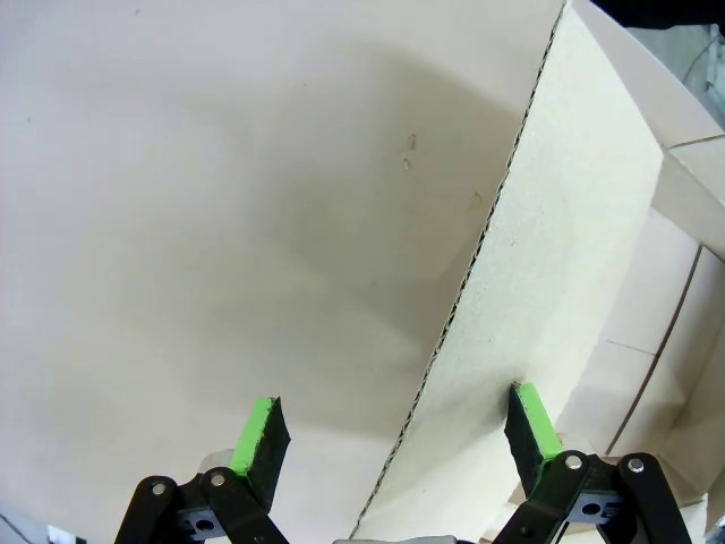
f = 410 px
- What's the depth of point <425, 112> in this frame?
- Approximately 23.6 centimetres.
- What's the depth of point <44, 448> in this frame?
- Approximately 24.4 centimetres.
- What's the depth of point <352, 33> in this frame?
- Approximately 21.1 centimetres.
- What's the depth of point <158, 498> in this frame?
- Approximately 8.7 centimetres.
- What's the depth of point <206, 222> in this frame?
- Approximately 22.8 centimetres.
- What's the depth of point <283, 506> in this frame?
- Approximately 30.8 centimetres.
